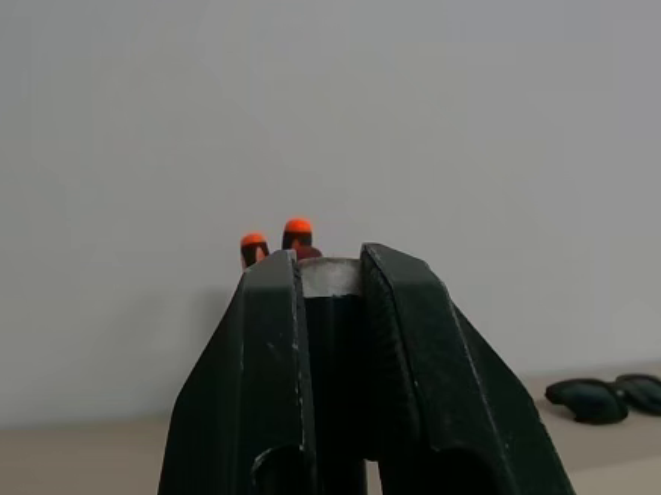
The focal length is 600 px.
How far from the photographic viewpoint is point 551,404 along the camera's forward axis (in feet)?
2.029

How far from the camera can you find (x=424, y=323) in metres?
0.072

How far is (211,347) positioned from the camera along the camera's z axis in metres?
0.071

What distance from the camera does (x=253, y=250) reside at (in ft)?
1.580

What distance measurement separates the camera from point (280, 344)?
0.067m

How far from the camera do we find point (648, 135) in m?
0.805
